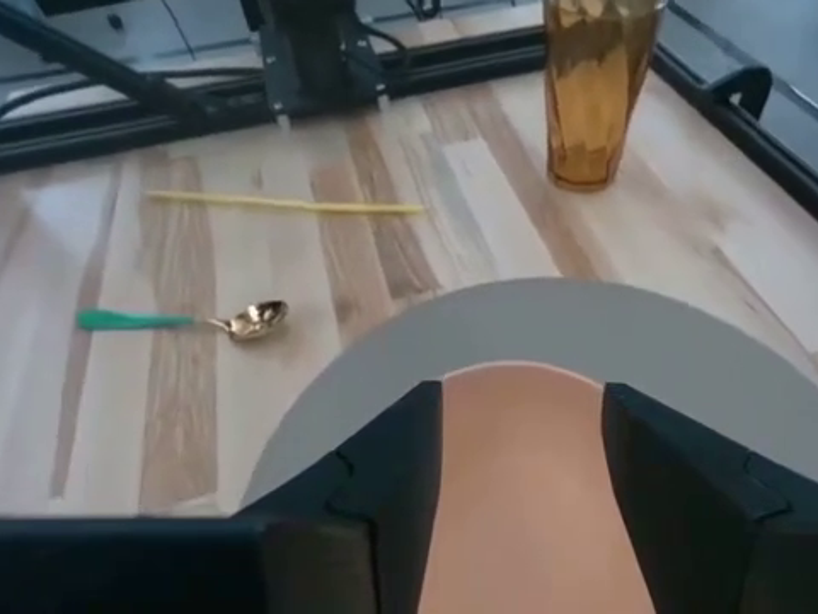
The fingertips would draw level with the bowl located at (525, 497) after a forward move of seven inches.
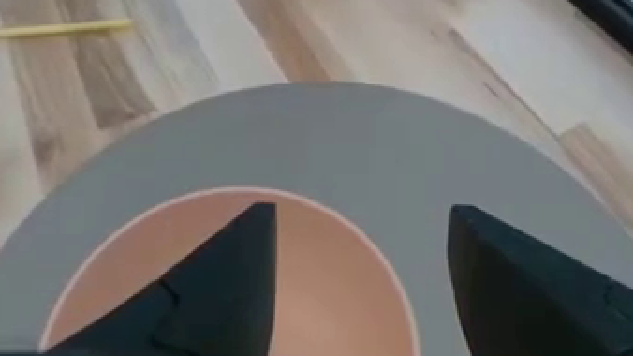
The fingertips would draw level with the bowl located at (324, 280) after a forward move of six inches.
